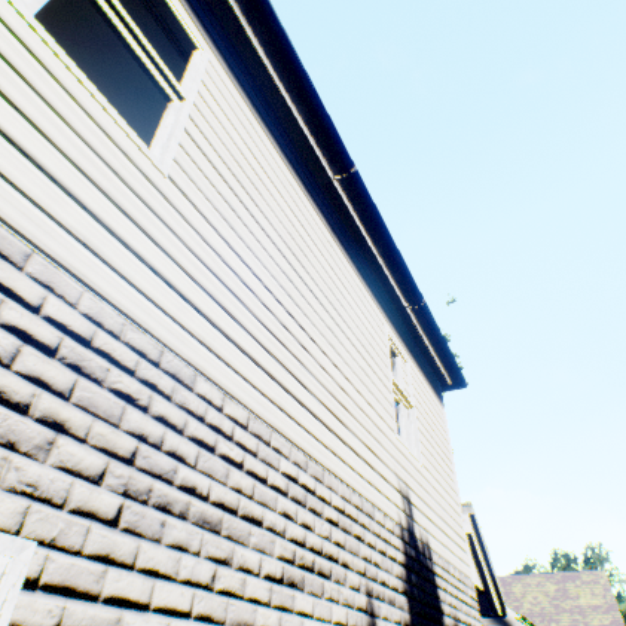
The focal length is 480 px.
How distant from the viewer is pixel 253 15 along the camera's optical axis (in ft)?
13.3

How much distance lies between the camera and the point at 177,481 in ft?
7.23

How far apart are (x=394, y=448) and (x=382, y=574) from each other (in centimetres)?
148

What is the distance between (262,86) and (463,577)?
260 inches

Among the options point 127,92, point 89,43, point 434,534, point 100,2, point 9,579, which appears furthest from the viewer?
point 434,534

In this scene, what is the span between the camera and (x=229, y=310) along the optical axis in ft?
9.80

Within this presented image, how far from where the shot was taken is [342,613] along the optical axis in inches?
130

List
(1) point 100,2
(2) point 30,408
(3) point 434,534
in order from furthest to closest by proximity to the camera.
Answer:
(3) point 434,534 → (1) point 100,2 → (2) point 30,408

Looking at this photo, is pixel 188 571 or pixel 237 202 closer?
pixel 188 571

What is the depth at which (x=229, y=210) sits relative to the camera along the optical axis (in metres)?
3.33

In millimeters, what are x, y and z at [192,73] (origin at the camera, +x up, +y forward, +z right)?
(1735, 3344, -873)

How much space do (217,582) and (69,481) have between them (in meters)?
0.96

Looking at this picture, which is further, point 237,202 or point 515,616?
point 515,616

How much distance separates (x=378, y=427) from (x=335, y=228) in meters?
2.31

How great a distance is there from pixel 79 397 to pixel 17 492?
390 mm

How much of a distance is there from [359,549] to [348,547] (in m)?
0.21

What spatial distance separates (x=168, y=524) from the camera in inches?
82.4

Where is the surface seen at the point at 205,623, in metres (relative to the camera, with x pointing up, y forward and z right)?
(-1.35, 2.15, -0.47)

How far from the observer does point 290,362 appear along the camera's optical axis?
3578 mm

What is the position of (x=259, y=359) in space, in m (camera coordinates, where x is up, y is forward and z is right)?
(-0.30, 3.17, -0.36)

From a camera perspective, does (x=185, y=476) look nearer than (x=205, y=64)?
Yes

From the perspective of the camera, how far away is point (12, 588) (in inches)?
57.2

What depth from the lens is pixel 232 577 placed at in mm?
2379
